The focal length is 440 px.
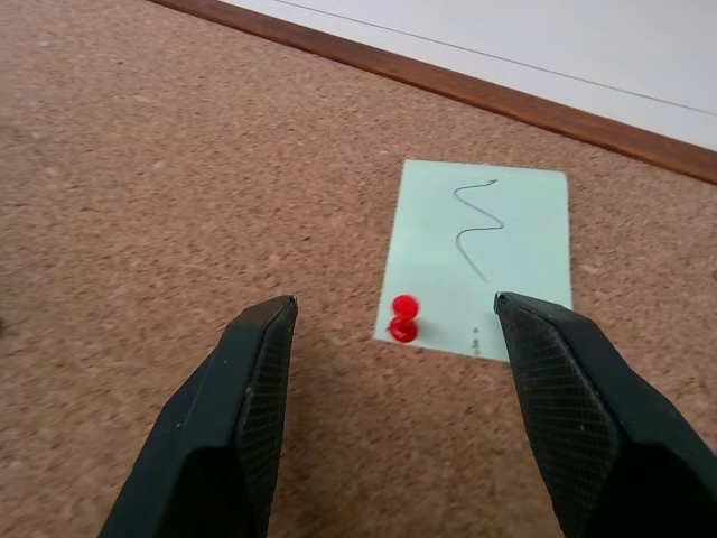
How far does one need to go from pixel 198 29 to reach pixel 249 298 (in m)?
0.173

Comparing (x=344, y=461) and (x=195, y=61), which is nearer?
(x=344, y=461)

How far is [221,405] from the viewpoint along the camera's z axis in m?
0.066

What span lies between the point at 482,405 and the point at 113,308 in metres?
0.098

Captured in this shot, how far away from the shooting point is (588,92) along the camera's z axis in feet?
0.707

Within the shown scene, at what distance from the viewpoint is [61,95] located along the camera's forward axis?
181 millimetres

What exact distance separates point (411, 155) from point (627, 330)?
0.293 ft

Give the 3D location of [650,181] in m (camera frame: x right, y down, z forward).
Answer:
(0.106, -0.031, 0.154)

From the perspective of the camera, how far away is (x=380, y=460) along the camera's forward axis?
3.73 inches

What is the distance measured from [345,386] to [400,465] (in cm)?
2.2

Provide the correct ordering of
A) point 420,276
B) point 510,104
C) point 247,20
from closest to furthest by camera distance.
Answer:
point 420,276
point 510,104
point 247,20

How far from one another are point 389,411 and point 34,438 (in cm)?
7.9

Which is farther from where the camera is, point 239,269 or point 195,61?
point 195,61

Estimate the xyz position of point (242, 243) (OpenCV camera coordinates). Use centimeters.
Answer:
(-3.3, -0.8, 13.2)

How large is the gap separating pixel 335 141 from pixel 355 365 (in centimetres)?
9.1

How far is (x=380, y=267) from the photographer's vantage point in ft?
0.419

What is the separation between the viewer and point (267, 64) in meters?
0.200

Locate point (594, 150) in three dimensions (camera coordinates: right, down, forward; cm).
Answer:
(9.2, -4.5, 16.4)

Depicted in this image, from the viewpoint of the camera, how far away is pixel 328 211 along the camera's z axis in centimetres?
14.1

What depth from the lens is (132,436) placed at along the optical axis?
0.097 metres

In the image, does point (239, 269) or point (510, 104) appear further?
point (510, 104)

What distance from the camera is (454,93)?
0.184 m

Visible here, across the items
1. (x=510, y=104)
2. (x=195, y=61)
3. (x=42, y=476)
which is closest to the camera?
(x=42, y=476)
